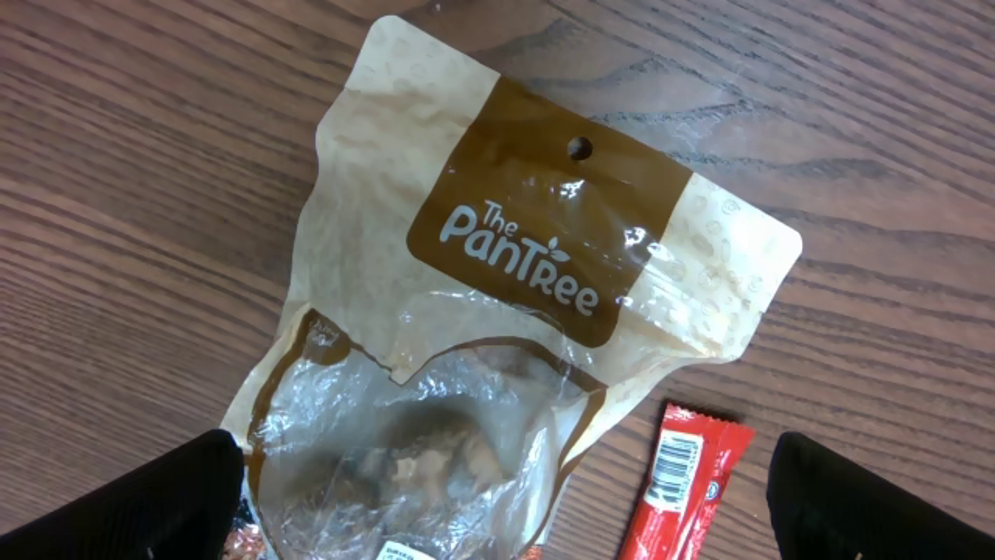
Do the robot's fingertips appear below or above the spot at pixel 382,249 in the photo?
Below
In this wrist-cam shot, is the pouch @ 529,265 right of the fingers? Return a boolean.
True
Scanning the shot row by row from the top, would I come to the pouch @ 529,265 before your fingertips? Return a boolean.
True
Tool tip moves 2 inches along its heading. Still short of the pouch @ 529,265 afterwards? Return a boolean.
True
